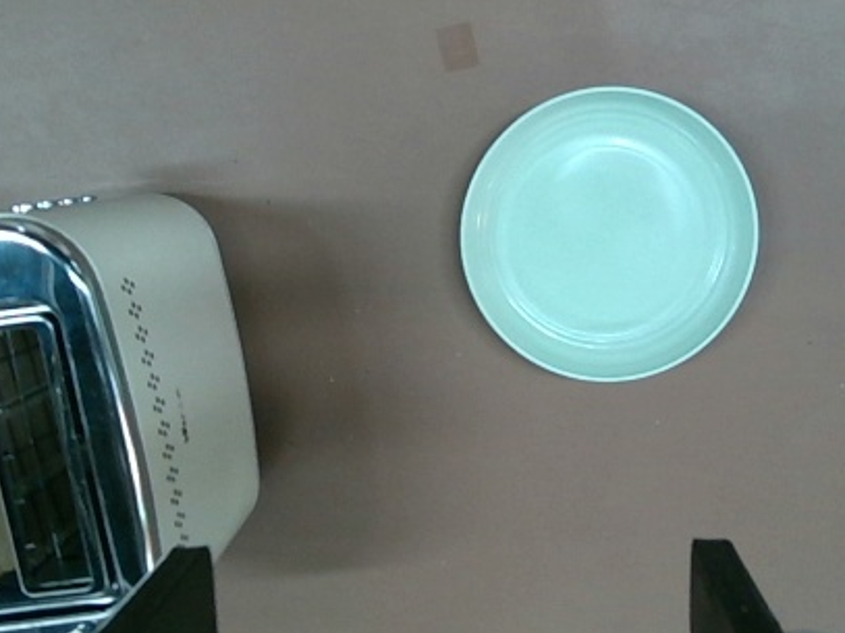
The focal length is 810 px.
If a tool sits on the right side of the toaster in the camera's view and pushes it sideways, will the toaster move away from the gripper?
Yes.
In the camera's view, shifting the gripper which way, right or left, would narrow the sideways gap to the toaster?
Left.
